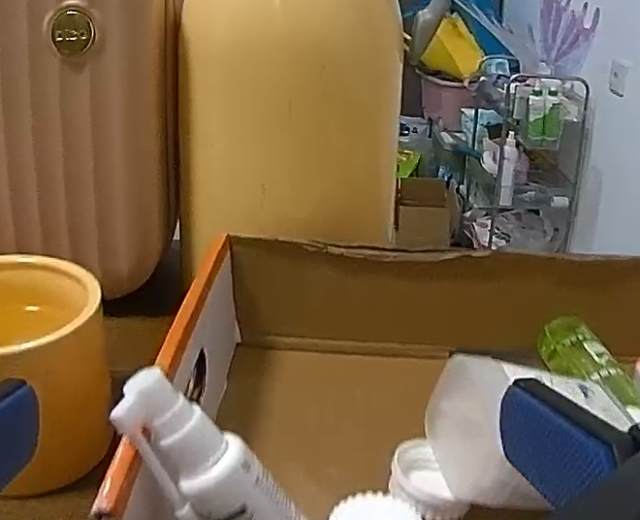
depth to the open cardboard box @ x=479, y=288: 39.7 centimeters
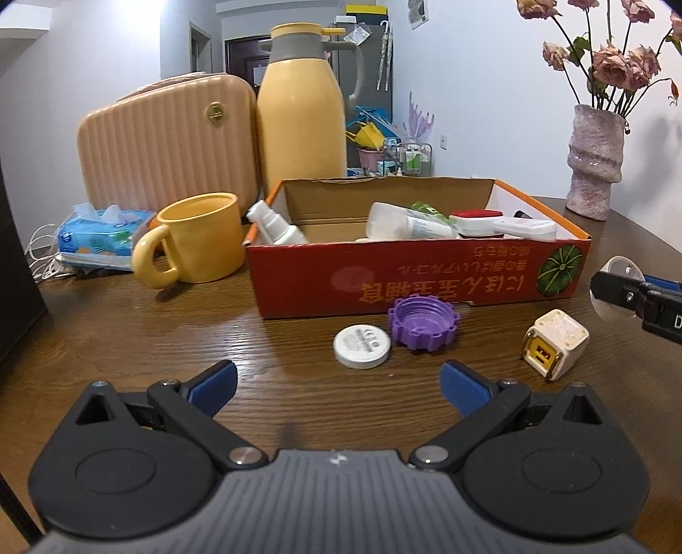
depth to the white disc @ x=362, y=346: 22.4 centimeters
